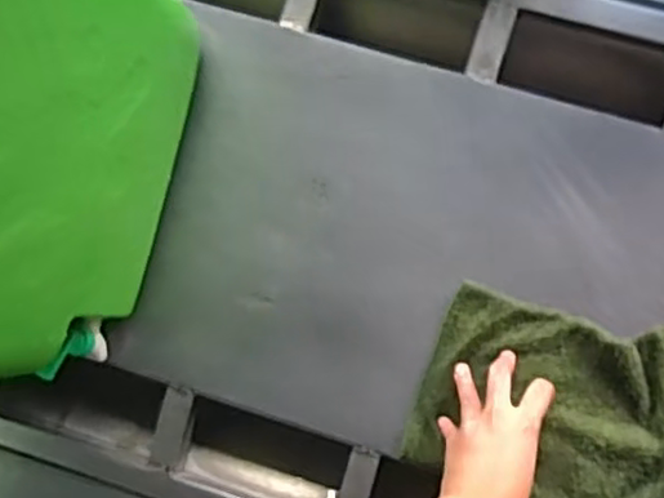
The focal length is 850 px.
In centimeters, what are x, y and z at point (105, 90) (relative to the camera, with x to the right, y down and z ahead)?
(-15.3, -10.7, 60.9)

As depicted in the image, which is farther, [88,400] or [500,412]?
[88,400]

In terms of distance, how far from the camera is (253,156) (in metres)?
0.74

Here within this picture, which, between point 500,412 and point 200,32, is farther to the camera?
point 200,32

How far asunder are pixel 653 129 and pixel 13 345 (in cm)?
51.7

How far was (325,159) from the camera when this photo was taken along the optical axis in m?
0.73

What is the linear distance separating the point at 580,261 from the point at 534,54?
17.8 cm

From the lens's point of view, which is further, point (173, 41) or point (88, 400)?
point (88, 400)

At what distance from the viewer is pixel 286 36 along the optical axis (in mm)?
744

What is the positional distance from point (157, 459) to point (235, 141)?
290 mm

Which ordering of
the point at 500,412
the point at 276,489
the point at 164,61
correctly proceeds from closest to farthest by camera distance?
the point at 500,412 < the point at 164,61 < the point at 276,489

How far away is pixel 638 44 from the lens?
0.71 meters

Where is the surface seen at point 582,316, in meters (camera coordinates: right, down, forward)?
(0.205, 0.056, 0.682)

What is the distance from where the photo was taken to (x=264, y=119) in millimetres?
740

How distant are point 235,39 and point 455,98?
19.5 cm

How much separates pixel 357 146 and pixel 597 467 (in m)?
0.33

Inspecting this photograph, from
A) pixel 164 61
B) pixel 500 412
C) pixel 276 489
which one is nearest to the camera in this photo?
pixel 500 412

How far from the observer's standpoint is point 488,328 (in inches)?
27.59

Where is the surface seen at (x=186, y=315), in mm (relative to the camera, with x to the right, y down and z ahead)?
(-126, 59, 759)

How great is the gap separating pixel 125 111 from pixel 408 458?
0.35 m

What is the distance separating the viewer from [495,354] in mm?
698

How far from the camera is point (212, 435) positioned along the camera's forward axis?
30.38 inches

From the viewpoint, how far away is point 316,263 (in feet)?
2.40
